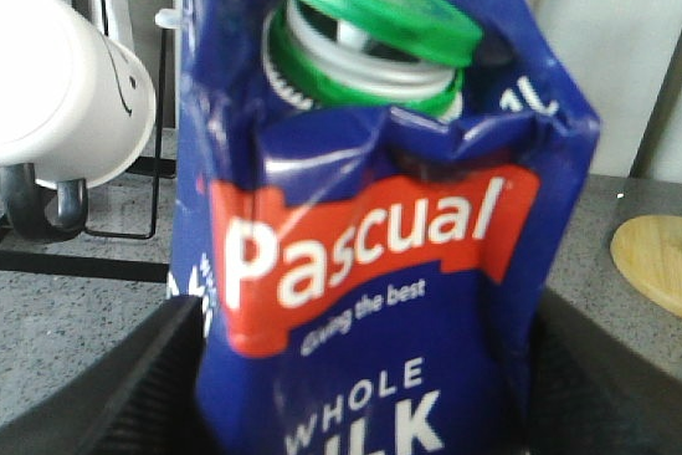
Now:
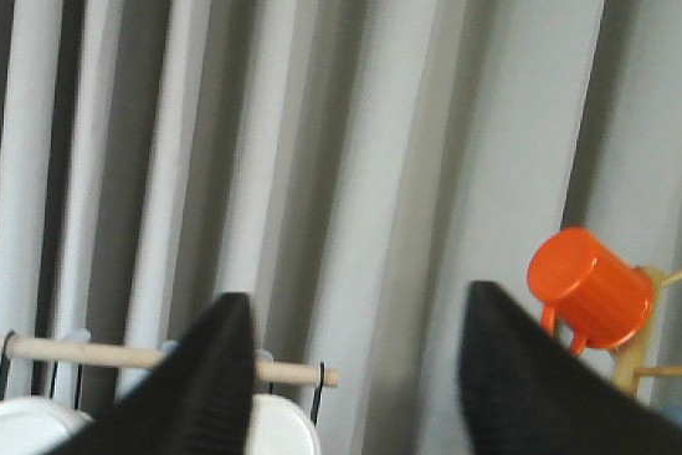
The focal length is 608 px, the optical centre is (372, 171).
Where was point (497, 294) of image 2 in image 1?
on the gripper
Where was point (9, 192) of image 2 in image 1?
out of view
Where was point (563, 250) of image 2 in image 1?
out of view
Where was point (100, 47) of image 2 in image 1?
out of view
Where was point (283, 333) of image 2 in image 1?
out of view
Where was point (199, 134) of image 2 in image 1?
out of view
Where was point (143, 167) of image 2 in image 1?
out of view
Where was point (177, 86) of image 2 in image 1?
out of view
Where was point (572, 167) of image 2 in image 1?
out of view
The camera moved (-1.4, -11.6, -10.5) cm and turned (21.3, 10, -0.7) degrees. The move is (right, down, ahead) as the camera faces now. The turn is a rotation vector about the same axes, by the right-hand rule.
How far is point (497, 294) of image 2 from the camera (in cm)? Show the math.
Same point in image 1: it moves with the camera, so can't triangulate
Depth ≈ 10.6 cm
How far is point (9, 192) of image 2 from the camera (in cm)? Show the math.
Same point in image 1: out of view, so can't triangulate
Depth ≈ 51.3 cm
